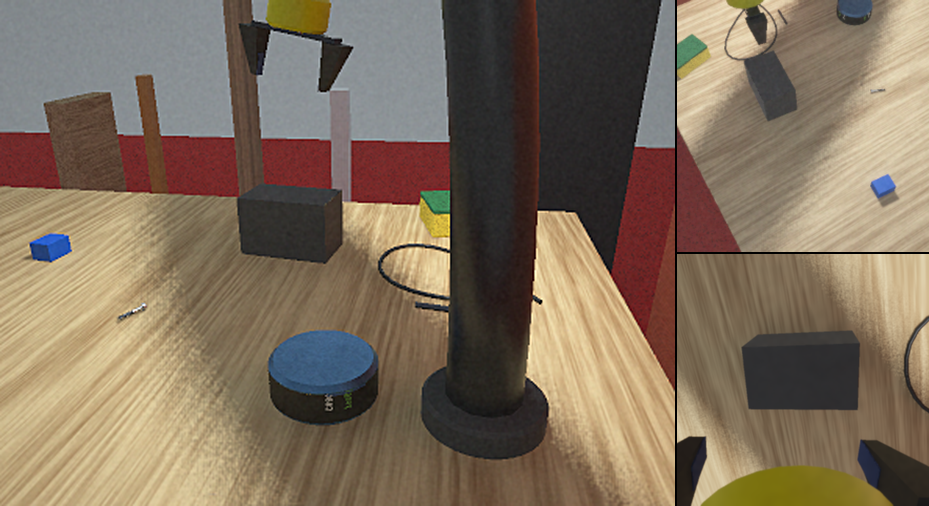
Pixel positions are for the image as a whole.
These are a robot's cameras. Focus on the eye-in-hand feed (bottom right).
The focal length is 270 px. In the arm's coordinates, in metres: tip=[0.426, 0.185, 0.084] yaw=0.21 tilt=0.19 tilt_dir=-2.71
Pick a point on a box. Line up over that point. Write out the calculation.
Box: pixel (802, 371)
Where the gripper would land: (801, 372)
Offset right in the image ≈ 0.001 m
Offset up in the image ≈ 0.001 m
Image right, in the arm's axes = (cos(yaw), sin(yaw)) = (cos(0.21), sin(0.21)) = (0.978, 0.208)
Image up, in the arm's axes = (-sin(yaw), cos(yaw)) = (-0.208, 0.978)
Move = offset right × image right + offset up × image up = 0.001 × (0.978, 0.208) + 0.001 × (-0.208, 0.978) = (0.001, 0.001) m
New position = tip + move = (0.426, 0.185) + (0.001, 0.001) = (0.427, 0.186) m
Distance to move = √(0.001² + 0.001²) = 0.001 m
Lined up already (within 0.02 m)? 0.001 < 0.02, so yes
